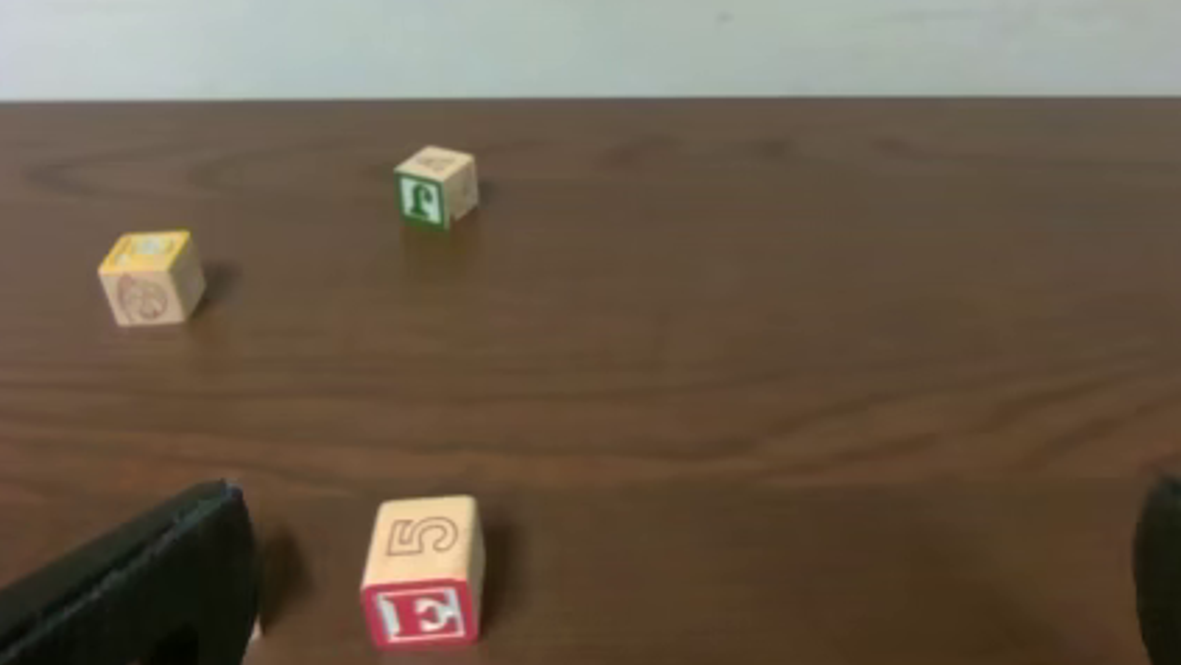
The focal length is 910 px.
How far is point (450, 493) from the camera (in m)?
0.320
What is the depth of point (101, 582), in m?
0.075
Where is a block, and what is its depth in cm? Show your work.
Location: (425, 551)
Edge pixels: (421, 501), (421, 644)
Apparent size = 644 - 501 = 143 px
Real size ~ 4.0 cm
Depth = focal length * real size / apparent size = 910 * 4.0 / 143 = 25.5 cm
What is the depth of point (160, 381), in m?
0.366
